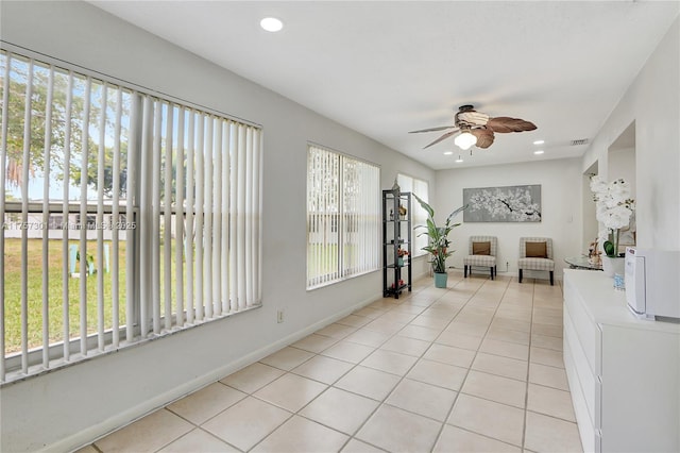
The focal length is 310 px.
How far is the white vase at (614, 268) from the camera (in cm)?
243.0
